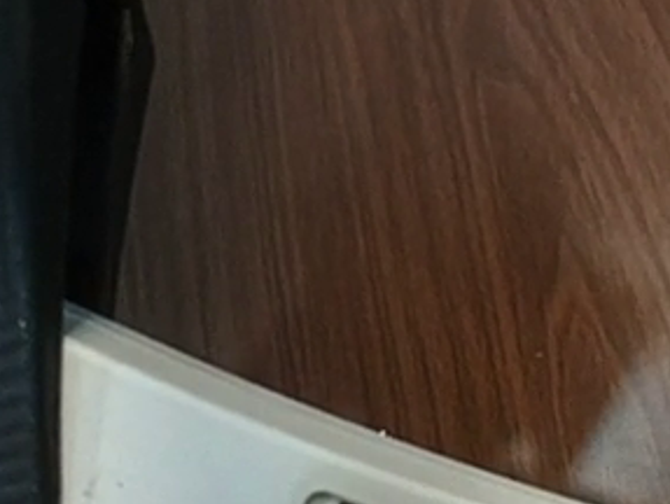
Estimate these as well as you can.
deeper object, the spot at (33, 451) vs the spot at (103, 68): the spot at (103, 68)
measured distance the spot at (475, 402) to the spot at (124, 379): 15 cm
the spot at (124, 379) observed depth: 10 cm
